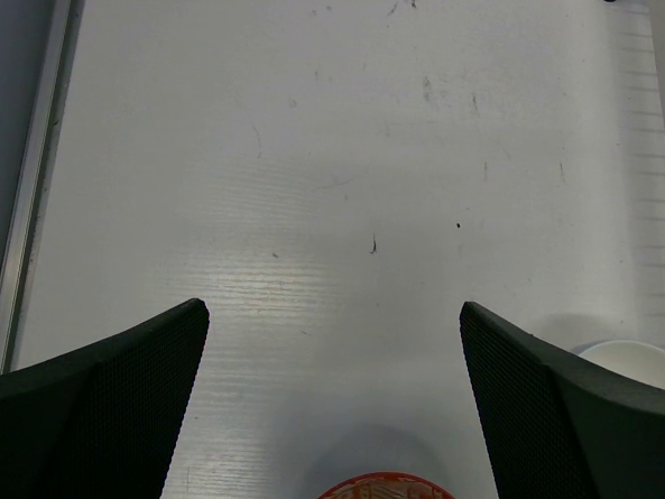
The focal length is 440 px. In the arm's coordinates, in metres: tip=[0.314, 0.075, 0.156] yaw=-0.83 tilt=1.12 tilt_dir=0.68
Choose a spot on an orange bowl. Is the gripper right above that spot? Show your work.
Orange bowl: at (381, 498)
Going straight down, the gripper lands at: (310, 334)
Error right in the picture ~ 0.037 m
Error up in the picture ~ -0.085 m
Picture right, in the arm's axes = (cos(yaw), sin(yaw)) = (cos(-0.83), sin(-0.83)) = (0.675, -0.738)
Picture up, in the arm's axes = (-sin(yaw), cos(yaw)) = (0.738, 0.675)
Move = error right * picture right + error up * picture up = 0.037 * (0.675, -0.738) + (-0.085) * (0.738, 0.675) = (-0.038, -0.085) m
Goal = tip + move = (0.314, 0.075) + (-0.038, -0.085) = (0.276, -0.010) m
Distance to move = sqrt((-0.038)**2 + (-0.085)**2) = 0.093 m
Lined up (within 0.02 m)? 0.093 >= 0.02, so no
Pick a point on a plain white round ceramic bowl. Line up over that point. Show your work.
Plain white round ceramic bowl: at (640, 361)
Going straight down, the gripper lands at: (310, 334)
Error right in the picture ~ 0.205 m
Error up in the picture ~ -0.015 m
Picture right, in the arm's axes = (cos(yaw), sin(yaw)) = (cos(-0.83), sin(-0.83)) = (0.675, -0.738)
Picture up, in the arm's axes = (-sin(yaw), cos(yaw)) = (0.738, 0.675)
Move = error right * picture right + error up * picture up = 0.205 * (0.675, -0.738) + (-0.015) * (0.738, 0.675) = (0.127, -0.161) m
Goal = tip + move = (0.314, 0.075) + (0.127, -0.161) = (0.441, -0.086) m
Distance to move = sqrt(0.127**2 + (-0.161)**2) = 0.205 m
Already lined up (within 0.02 m)? 0.205 >= 0.02, so no
